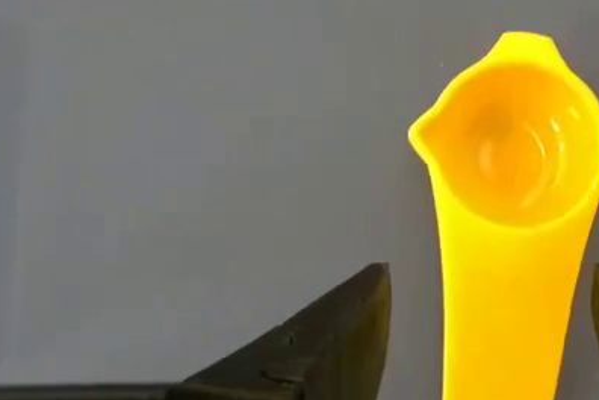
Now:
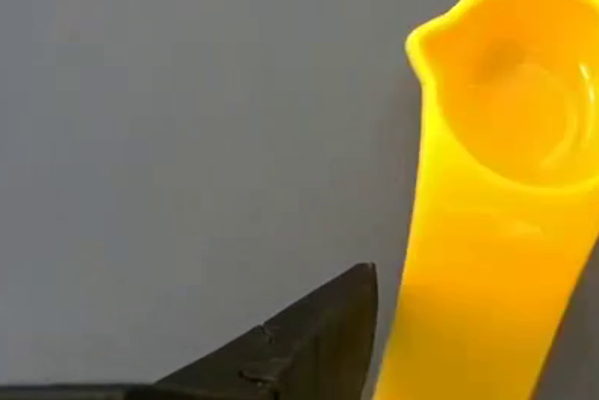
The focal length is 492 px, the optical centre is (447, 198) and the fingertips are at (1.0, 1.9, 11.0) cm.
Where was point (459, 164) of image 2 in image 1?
[466, 222]
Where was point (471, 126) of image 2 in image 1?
[469, 189]
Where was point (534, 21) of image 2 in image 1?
[504, 94]
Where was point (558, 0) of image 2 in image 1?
[519, 73]
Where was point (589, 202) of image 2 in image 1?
[567, 232]
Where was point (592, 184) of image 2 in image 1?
[567, 216]
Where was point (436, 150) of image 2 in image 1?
[448, 215]
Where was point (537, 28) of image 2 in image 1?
[507, 98]
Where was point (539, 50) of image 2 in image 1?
[513, 116]
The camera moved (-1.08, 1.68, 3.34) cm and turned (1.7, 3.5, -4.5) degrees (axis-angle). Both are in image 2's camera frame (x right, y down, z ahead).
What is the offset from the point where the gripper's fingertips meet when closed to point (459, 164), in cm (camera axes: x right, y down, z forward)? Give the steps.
Same point in image 1: (466, 222)
Lens distortion: small
With the camera's turn undone = (466, 222) rotated by (-1.7, -3.5, 4.5) degrees = (433, 237)
Parallax in y = 237 - 164 = 73 px
Pixels from centre = 237 - 198 = 39 px
Depth = (focal length × move down - pixels from centre × move ahead) / parallax = (492 × 1.68 - 39 × 3.34) / 73 = (826.56 - 130.26) / 73 = 696.3 / 73 = 9.5 cm
Right of the camera = (x - centre x) × depth / focal length = (459 - 447) × 9.5 / 492 = 0.2 cm
Down from the camera = (y - centre y) × depth / focal length = (164 - 198) × 9.5 / 492 = -0.7 cm
From the fingertips = (right, down, depth) - fingertips = (0.2, -0.7, 9.5) - (1.0, 1.9, 11.0) = (-0.8, -2.6, -1.5) cm
Would closing now pinch that exact spot? no
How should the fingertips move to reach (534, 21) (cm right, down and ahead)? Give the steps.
Same point in image 1: (504, 94)
Lens distortion: small
With the camera's turn undone = (504, 94) rotated by (-1.7, -3.5, 4.5) degrees = (481, 113)
Parallax in y = 113 - 21 = 92 px
Pixels from centre = 113 - 198 = -85 px
Depth = (focal length × move down - pixels from centre × move ahead) / parallax = (492 × 1.68 - (-85) × 3.34) / 92 = (826.56 - (-283.9)) / 92 = 1110.46 / 92 = 12.1 cm
Right of the camera = (x - centre x) × depth / focal length = (534 - 447) × 12.1 / 492 = 2.1 cm
Down from the camera = (y - centre y) × depth / focal length = (21 - 198) × 12.1 / 492 = -4.4 cm
From the fingertips = (right, down, depth) - fingertips = (2.1, -4.4, 12.1) - (1.0, 1.9, 11.0) = (1.1, -6.3, 1.1) cm
Would closing now pinch that exact spot? no
